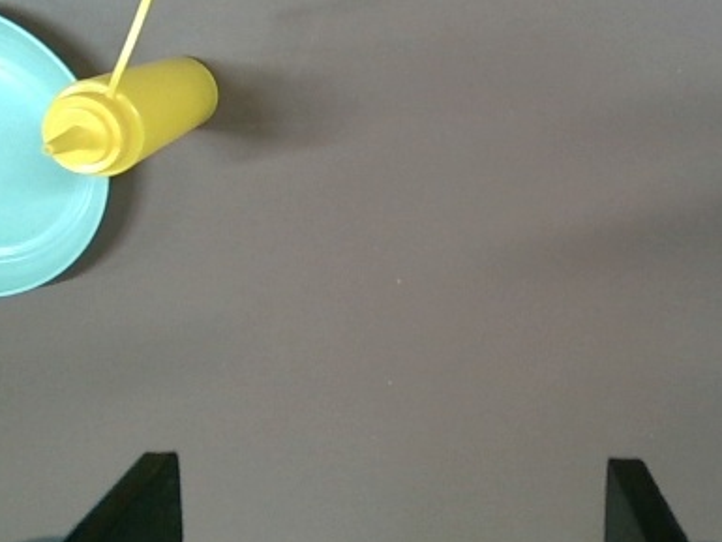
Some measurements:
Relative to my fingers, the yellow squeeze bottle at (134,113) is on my left.
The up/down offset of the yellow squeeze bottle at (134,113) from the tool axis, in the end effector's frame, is 0.08 m up.
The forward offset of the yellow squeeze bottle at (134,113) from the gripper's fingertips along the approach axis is 0.20 m.
